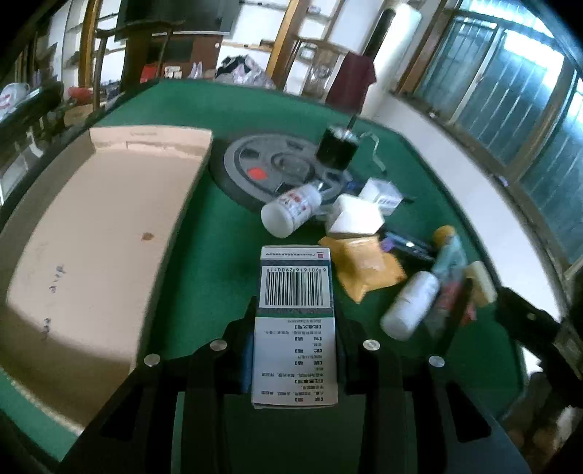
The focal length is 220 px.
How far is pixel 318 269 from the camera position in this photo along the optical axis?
10.8 centimetres

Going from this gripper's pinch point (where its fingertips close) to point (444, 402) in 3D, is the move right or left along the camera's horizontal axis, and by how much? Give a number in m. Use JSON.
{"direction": "right", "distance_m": 0.045}

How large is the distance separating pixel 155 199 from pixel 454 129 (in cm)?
162.1

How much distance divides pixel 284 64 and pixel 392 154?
1709 mm

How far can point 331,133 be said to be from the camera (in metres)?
0.30

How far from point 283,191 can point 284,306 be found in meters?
0.18

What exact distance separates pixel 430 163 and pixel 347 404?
4.971 ft

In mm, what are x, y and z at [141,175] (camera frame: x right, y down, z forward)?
(-172, -82, 203)

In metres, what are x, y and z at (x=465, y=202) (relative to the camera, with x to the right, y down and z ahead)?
(0.954, -0.246, 0.949)

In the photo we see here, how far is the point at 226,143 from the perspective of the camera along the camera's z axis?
0.29m

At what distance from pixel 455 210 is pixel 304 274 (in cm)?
48.9

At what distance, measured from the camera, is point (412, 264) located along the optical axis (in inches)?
9.70

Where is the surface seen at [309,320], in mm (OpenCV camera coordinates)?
(7, 32, 94)

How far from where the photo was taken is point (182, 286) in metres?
0.15

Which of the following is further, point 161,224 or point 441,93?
point 441,93

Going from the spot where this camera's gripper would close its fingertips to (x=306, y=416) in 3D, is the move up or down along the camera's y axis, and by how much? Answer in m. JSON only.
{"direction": "down", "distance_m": 0.082}

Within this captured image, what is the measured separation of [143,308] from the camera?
12.9 cm

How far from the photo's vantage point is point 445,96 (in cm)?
109.6

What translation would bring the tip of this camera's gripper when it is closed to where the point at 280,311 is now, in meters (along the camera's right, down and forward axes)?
(-0.005, -0.006, -0.035)

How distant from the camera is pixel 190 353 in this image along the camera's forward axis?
0.418 feet

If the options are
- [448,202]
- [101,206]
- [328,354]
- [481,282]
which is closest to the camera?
[328,354]

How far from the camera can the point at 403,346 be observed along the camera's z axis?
177 mm

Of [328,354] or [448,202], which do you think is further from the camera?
[448,202]

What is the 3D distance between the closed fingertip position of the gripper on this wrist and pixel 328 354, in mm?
49

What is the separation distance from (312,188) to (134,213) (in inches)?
7.17

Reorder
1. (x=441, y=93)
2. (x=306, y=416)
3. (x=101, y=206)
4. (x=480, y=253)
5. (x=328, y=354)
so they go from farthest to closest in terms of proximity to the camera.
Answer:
(x=441, y=93), (x=480, y=253), (x=101, y=206), (x=306, y=416), (x=328, y=354)

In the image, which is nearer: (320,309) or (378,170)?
(320,309)
